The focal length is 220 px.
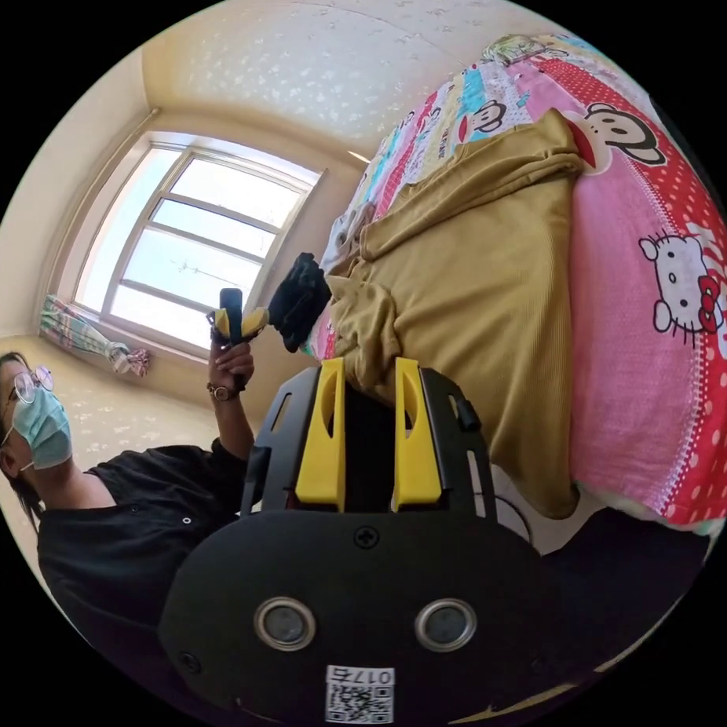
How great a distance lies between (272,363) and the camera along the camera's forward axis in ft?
4.948

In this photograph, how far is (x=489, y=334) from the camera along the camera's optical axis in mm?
170

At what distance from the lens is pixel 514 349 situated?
14.4 cm

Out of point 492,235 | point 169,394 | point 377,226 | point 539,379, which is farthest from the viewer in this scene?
point 169,394

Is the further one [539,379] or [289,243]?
[289,243]

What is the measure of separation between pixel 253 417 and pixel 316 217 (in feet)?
5.195

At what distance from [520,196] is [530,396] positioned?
0.720 feet

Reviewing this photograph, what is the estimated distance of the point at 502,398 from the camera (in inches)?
5.93

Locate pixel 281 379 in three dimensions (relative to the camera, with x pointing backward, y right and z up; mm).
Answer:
(-1553, -606, -117)

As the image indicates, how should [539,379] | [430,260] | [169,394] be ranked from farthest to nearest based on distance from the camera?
[169,394] → [430,260] → [539,379]

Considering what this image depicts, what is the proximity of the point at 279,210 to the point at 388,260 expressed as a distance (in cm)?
170.8

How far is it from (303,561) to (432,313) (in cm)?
24.7

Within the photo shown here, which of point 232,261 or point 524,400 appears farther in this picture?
point 232,261

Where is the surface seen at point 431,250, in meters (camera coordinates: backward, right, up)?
(-0.281, 0.096, 0.162)

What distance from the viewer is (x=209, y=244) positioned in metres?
1.288

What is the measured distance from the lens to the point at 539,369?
120 mm

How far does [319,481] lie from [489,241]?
26.2 centimetres

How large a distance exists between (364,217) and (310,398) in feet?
2.526

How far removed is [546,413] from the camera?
0.113m

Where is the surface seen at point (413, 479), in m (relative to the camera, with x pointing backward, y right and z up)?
(-0.062, 0.016, -0.036)

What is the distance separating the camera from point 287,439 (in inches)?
2.92

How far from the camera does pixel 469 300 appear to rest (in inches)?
7.91

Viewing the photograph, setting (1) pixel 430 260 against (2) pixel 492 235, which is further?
(1) pixel 430 260
